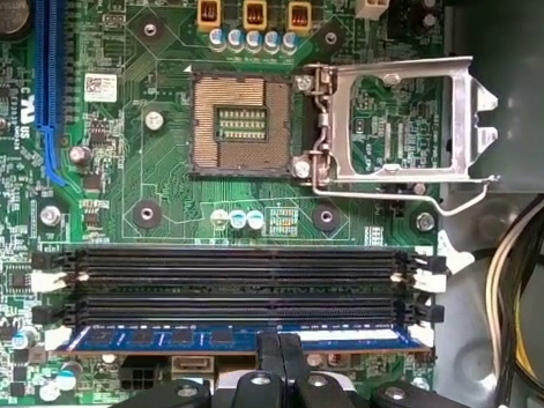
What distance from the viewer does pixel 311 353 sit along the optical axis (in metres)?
0.17

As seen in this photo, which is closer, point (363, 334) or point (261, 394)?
point (261, 394)

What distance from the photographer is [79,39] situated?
0.594ft

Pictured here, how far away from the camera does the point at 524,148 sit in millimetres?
161

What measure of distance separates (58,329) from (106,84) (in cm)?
9.9

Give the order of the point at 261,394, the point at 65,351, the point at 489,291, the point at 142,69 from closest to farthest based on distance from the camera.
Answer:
the point at 261,394 < the point at 65,351 < the point at 142,69 < the point at 489,291

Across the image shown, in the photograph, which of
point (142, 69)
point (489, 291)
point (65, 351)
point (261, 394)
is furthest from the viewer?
point (489, 291)

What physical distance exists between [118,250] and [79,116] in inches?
2.24

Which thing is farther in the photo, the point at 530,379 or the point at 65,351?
the point at 530,379

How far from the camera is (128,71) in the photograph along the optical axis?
18.4 cm

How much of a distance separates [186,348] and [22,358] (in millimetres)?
72

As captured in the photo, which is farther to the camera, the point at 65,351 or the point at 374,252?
the point at 374,252

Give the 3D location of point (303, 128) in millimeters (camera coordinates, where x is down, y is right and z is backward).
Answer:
(-31, 13, -192)

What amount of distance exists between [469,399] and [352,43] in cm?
17.2

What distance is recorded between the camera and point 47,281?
6.49 inches

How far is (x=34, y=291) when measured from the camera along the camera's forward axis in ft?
0.60

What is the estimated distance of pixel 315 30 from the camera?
0.632 feet

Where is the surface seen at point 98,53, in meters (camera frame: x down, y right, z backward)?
(-0.061, -0.071, -0.182)

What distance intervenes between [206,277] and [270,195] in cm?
4.3

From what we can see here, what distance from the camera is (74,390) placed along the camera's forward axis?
185 mm

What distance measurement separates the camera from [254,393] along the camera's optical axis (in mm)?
104

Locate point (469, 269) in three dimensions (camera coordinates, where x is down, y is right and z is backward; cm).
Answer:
(3.0, 9.1, -21.4)

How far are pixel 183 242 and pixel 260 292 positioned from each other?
3.8 centimetres
